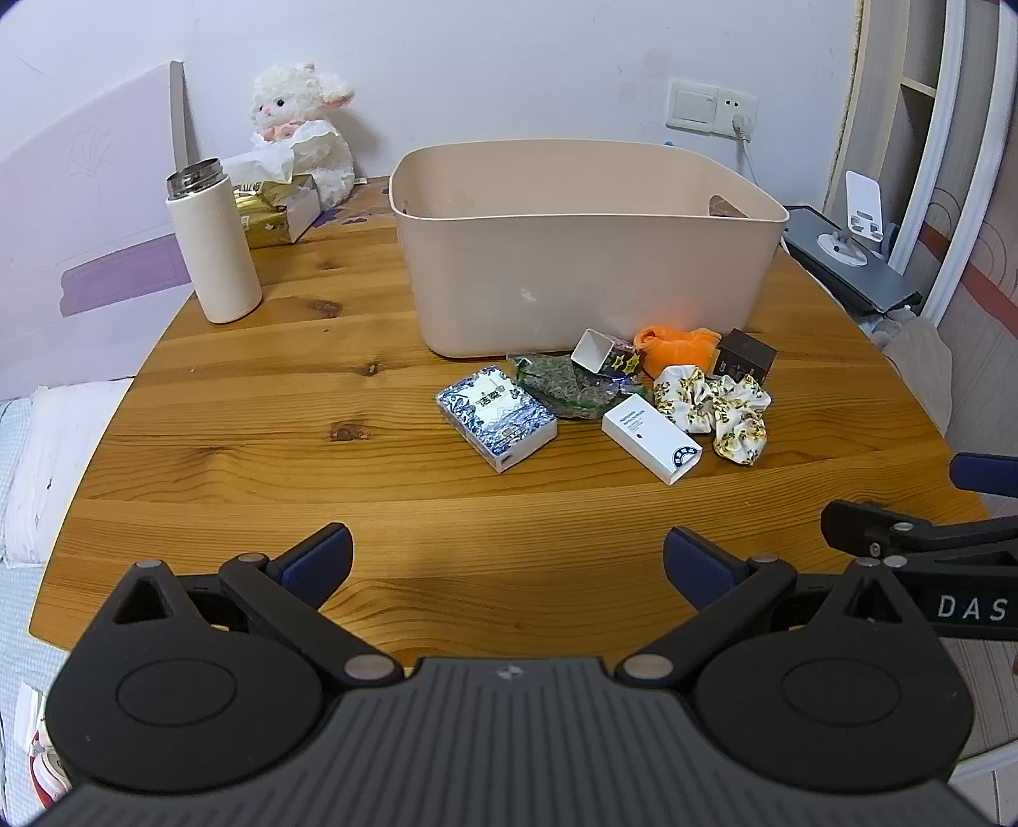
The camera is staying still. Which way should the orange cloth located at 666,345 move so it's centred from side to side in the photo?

left

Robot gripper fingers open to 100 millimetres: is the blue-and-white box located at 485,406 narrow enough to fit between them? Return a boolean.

true

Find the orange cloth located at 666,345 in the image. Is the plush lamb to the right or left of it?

left

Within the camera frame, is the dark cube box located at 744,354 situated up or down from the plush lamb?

down

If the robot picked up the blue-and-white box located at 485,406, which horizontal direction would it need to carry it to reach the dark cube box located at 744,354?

right

